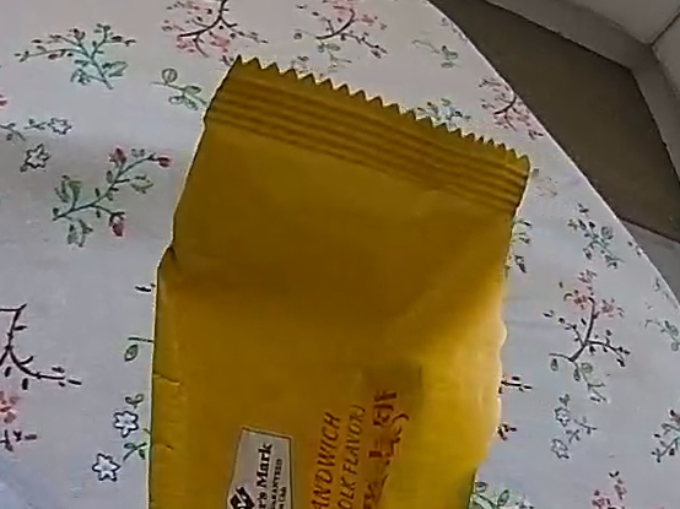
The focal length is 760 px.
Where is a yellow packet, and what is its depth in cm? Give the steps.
Pixel: (333, 275)
Edges: (151, 444), (478, 469)
Size in the image = √((478 − 151)² + (469 − 444)²) = 328 px
Actual size ≈ 4.5 cm
Distance = focal length × actual size / size in the image = 760 × 4.5 / 328 = 10.4 cm
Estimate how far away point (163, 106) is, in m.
0.316
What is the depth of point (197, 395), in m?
0.102
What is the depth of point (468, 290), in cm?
10.5
